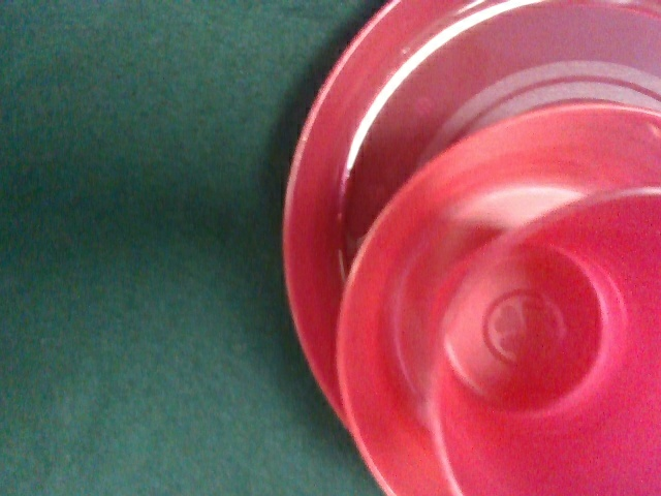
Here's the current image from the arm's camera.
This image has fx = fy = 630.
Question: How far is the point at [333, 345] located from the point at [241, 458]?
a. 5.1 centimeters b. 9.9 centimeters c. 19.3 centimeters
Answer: a. 5.1 centimeters

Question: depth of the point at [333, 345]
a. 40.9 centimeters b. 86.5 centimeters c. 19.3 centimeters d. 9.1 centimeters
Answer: c. 19.3 centimeters

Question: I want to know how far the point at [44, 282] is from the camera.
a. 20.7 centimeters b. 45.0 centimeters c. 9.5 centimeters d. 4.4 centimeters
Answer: a. 20.7 centimeters

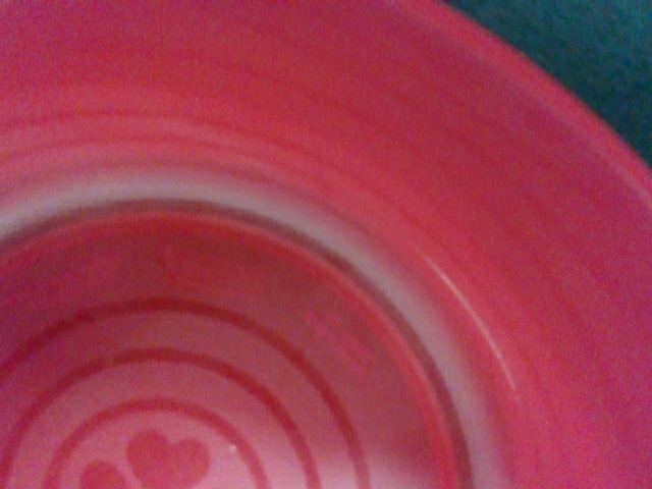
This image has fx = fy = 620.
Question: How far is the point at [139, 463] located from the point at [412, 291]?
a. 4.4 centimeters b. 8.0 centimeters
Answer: a. 4.4 centimeters

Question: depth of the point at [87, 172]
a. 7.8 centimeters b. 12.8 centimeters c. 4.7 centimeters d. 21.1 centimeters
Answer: a. 7.8 centimeters

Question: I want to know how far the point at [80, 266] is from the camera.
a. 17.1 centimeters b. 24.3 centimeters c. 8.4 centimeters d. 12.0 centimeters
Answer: c. 8.4 centimeters

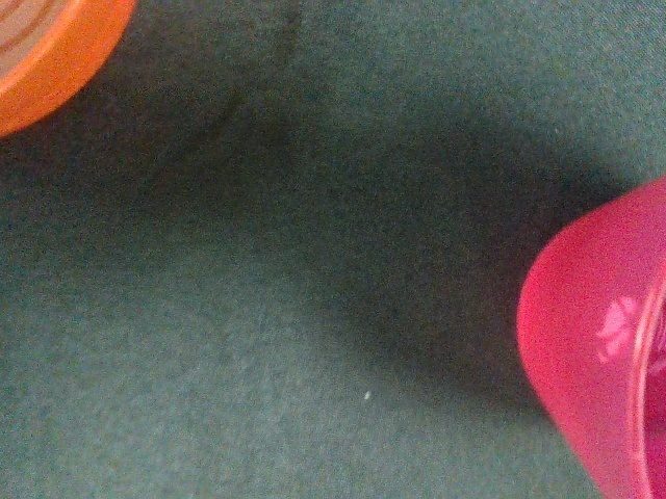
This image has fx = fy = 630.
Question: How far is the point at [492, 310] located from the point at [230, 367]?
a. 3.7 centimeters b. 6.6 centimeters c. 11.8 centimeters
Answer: b. 6.6 centimeters

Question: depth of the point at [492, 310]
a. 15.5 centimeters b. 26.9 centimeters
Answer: a. 15.5 centimeters

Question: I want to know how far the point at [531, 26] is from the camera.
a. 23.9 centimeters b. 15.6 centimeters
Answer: b. 15.6 centimeters

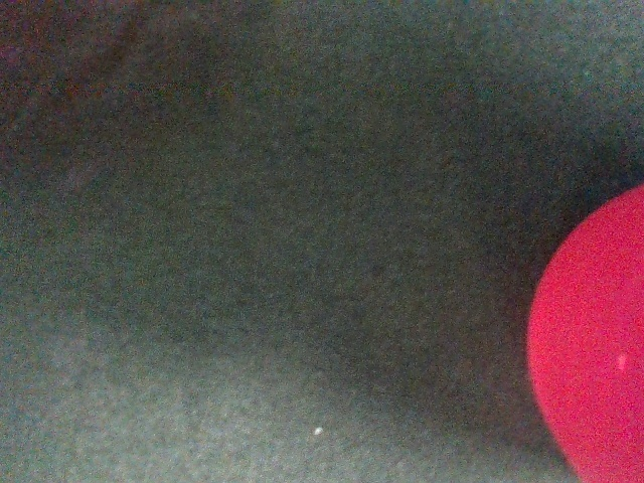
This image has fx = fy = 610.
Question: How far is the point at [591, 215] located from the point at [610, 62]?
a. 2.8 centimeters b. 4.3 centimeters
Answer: a. 2.8 centimeters

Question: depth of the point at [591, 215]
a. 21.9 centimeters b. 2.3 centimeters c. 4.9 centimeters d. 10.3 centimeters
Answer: d. 10.3 centimeters

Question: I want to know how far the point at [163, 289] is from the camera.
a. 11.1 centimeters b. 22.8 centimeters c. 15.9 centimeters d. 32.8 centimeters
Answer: a. 11.1 centimeters

